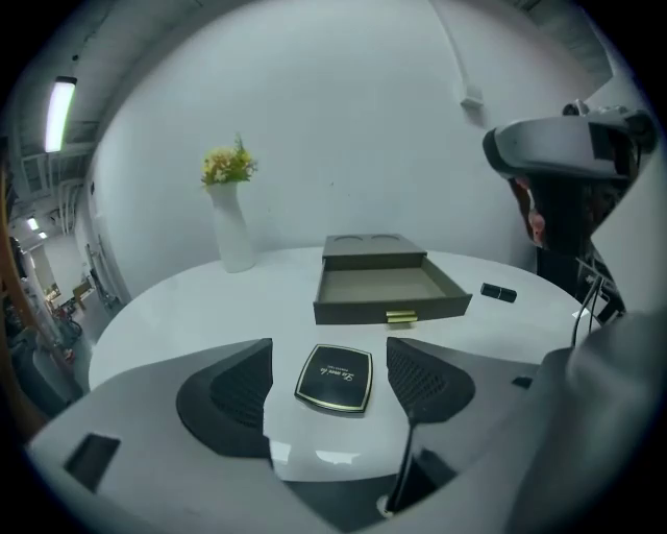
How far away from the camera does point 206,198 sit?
0.545 metres

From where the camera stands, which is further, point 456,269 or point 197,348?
point 456,269

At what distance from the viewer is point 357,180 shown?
1.548 ft

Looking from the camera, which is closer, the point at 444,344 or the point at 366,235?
the point at 444,344

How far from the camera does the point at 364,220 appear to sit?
51.8 centimetres

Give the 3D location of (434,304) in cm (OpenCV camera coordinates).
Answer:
(13.6, 5.3, 19.0)

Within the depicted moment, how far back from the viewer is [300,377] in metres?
0.127

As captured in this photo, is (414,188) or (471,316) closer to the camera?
(471,316)

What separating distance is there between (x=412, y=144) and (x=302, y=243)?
1.675 feet

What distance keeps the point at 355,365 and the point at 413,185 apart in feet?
1.761

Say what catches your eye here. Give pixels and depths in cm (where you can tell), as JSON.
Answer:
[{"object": "small black tube", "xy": [498, 292]}, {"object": "white table", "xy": [176, 312]}, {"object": "grey box", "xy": [354, 310], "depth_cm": 19.9}, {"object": "white vase", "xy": [231, 241], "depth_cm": 36.0}]

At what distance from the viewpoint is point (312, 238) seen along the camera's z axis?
1.847 ft

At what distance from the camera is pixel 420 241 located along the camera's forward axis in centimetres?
51.9

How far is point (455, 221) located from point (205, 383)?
680 mm

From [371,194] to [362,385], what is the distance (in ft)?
1.665

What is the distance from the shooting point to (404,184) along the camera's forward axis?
17.93 inches

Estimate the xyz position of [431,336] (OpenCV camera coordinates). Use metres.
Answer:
(0.127, 0.092, 0.175)

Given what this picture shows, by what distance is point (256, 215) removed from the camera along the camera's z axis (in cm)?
55.2
